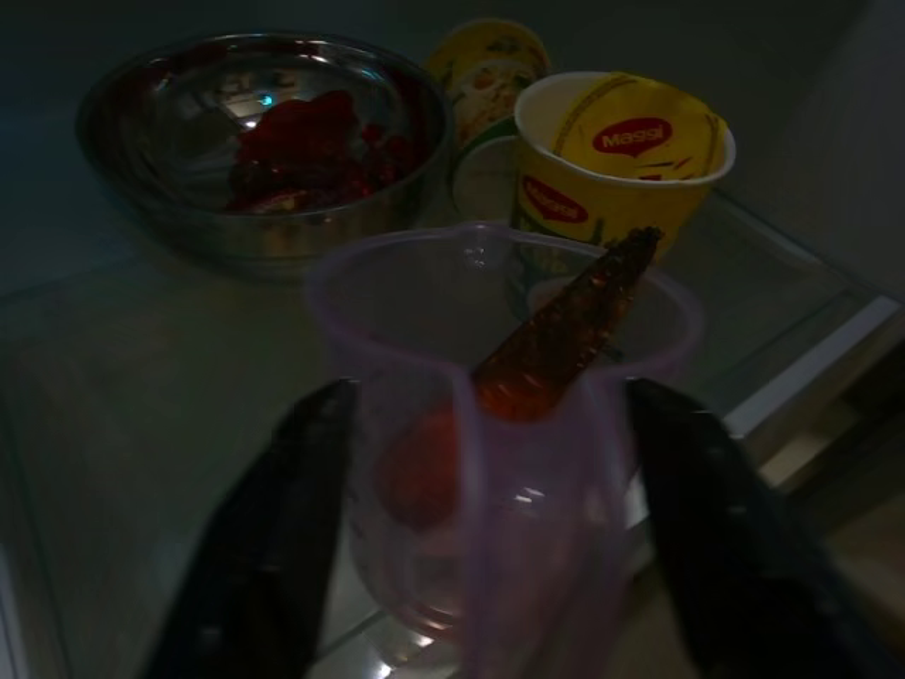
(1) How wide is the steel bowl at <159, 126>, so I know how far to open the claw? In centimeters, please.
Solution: ~16.3 cm.
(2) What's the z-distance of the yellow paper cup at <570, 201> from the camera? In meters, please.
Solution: ~0.235 m.
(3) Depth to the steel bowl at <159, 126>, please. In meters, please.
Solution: ~0.283 m.
